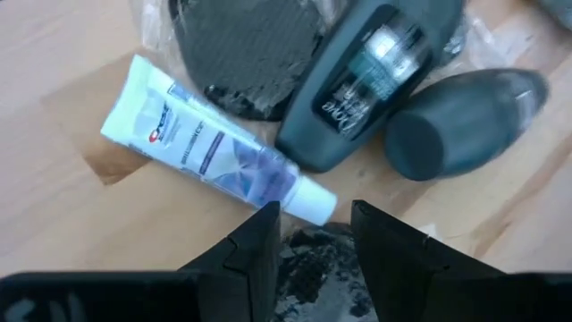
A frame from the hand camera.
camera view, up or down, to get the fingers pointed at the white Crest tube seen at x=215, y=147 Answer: Up
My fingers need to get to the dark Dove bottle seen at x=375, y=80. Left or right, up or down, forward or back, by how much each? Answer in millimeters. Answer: 25 millimetres to the right, then 45 millimetres up, then 25 millimetres forward
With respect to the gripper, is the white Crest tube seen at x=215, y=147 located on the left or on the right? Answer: Left
